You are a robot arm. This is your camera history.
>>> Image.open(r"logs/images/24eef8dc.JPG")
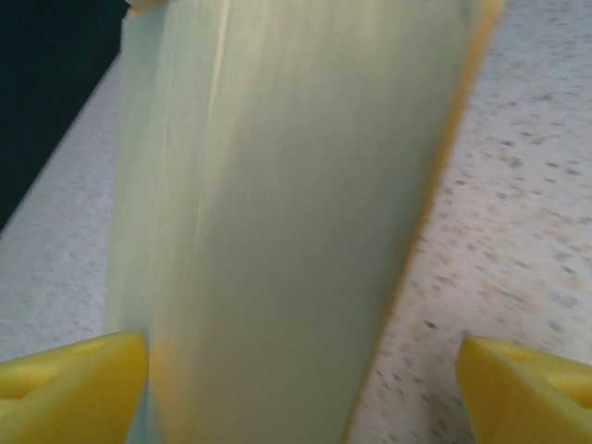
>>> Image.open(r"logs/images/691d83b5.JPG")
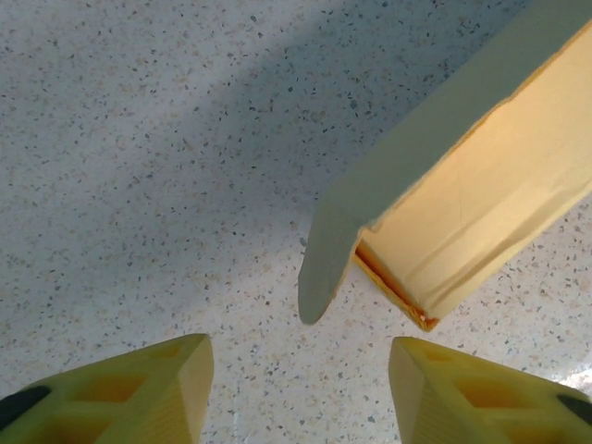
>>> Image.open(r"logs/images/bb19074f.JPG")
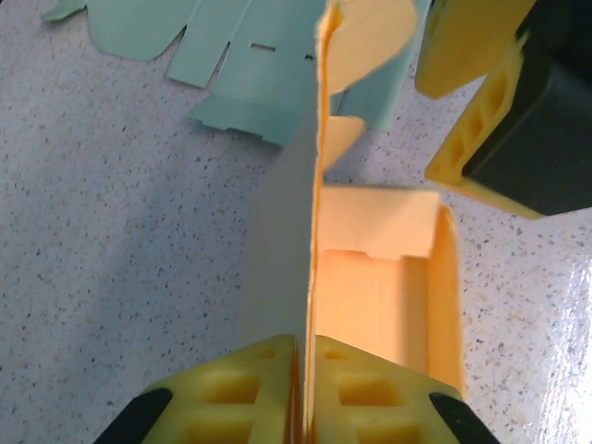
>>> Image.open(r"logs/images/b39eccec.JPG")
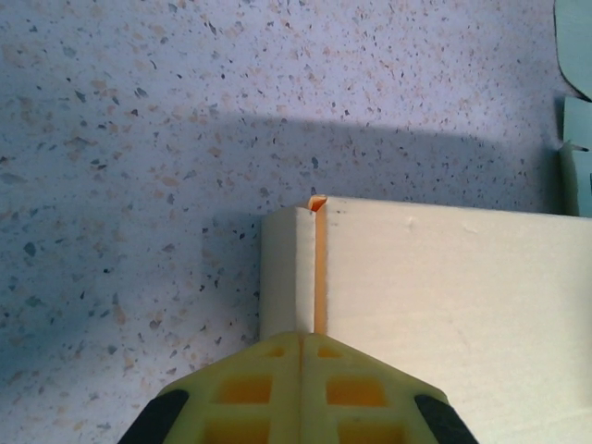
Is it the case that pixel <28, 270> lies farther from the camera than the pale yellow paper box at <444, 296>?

No

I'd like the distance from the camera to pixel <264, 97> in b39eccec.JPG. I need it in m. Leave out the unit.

0.136

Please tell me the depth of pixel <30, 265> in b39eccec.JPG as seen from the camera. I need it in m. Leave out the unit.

0.095

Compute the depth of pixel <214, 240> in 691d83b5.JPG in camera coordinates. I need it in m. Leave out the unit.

0.217

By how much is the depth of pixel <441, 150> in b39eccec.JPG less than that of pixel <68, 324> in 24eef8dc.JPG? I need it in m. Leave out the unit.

0.067

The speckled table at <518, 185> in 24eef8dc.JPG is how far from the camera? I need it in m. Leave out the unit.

0.136

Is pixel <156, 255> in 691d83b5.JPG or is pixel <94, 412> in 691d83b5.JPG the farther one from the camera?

pixel <156, 255> in 691d83b5.JPG

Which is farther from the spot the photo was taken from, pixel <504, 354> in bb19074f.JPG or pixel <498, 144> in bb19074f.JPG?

pixel <504, 354> in bb19074f.JPG

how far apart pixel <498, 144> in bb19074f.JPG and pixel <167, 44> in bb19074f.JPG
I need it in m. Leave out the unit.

0.284

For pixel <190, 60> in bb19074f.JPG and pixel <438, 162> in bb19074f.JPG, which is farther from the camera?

pixel <190, 60> in bb19074f.JPG

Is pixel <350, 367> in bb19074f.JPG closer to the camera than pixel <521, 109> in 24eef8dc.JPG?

Yes

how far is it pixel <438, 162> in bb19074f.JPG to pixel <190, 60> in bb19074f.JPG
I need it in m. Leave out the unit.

0.230

